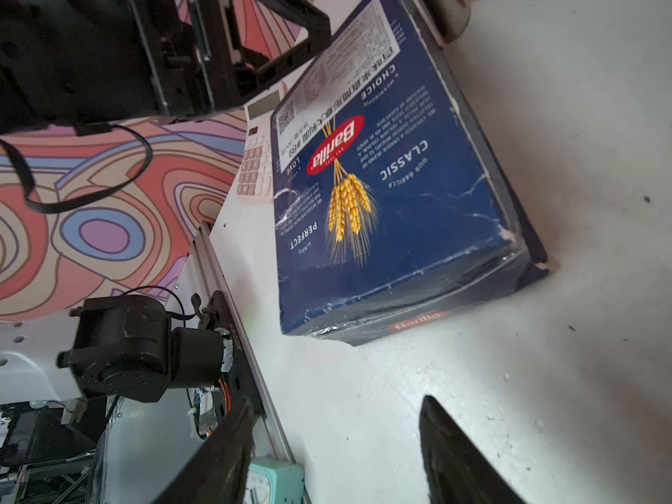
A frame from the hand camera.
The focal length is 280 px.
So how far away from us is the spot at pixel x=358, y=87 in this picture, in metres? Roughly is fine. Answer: About 0.18 metres.
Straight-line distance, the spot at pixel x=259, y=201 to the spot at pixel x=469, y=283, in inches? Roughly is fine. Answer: About 13 inches.
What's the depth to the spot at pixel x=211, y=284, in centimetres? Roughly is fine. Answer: About 46 centimetres.
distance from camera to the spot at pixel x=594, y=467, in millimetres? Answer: About 122 millimetres.
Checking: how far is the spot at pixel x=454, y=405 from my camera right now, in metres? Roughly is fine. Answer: About 0.17 metres.
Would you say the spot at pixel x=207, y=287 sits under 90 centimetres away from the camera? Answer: Yep.
